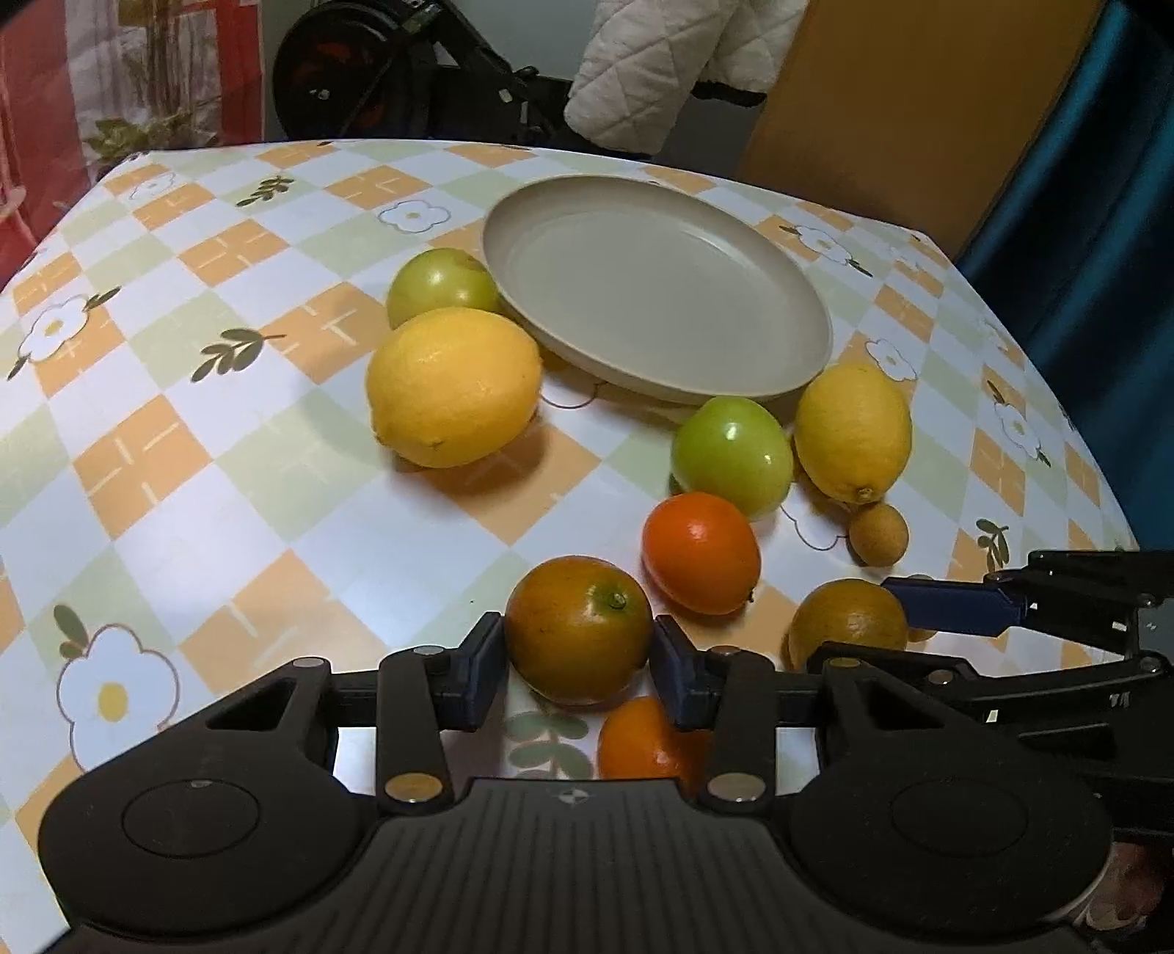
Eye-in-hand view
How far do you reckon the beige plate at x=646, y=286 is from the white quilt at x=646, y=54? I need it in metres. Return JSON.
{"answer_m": 0.573}
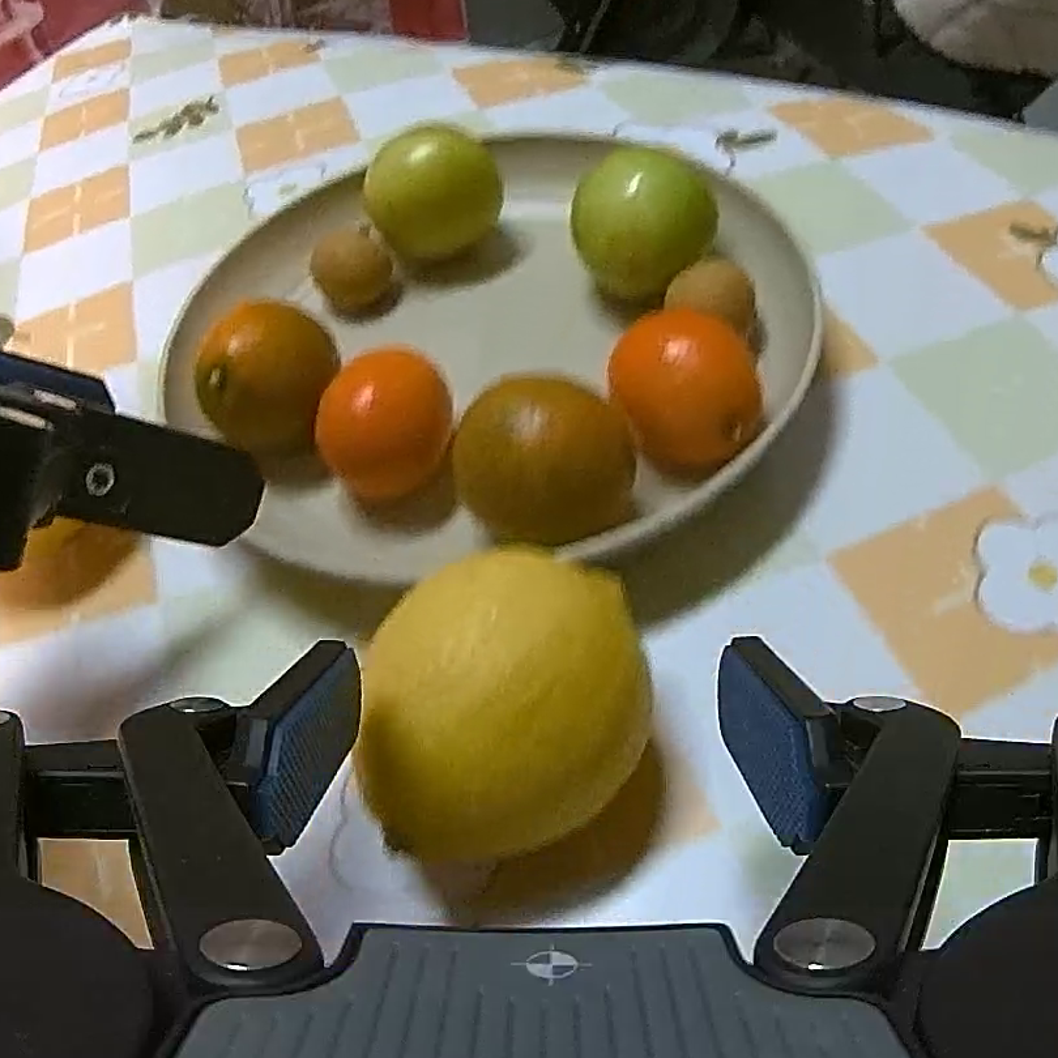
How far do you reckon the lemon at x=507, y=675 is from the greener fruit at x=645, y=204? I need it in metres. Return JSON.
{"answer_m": 0.164}
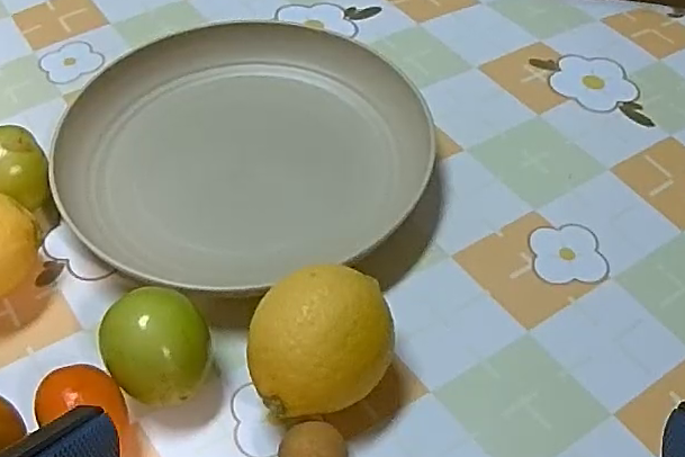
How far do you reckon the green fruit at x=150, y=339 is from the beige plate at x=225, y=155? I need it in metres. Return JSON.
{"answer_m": 0.144}
